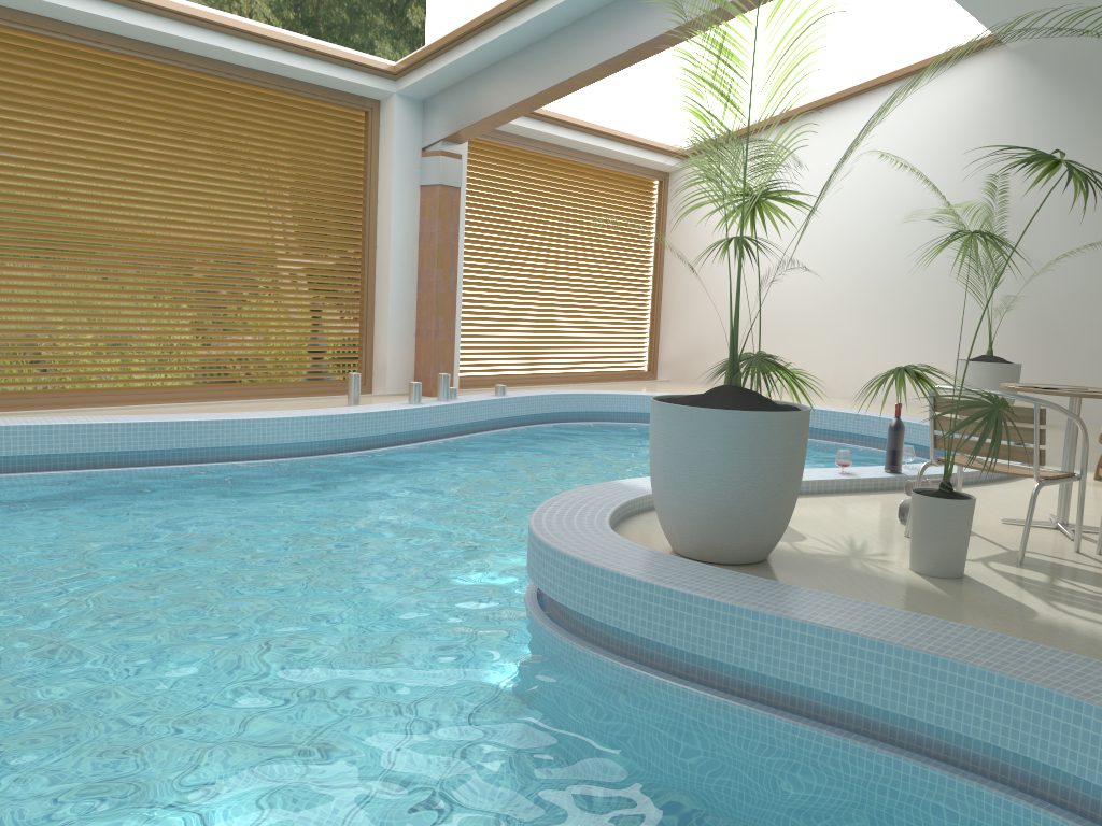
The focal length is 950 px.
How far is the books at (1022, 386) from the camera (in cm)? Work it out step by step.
Endpoints: (1000, 386), (1038, 386)
Actual span ~ 19.4 cm
Span in the image = 1038 - 1000 = 38 px
Depth = focal length * actual span / span in the image = 950 * 19.4 / 38 = 485.0 cm
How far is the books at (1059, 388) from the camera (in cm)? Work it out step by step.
Endpoints: (1025, 386), (1094, 389)
Actual span ~ 34.6 cm
Span in the image = sqrt((1094 - 1025)**2 + (389 - 386)**2) = 69 px
Depth = focal length * actual span / span in the image = 950 * 34.6 / 69 = 476.4 cm
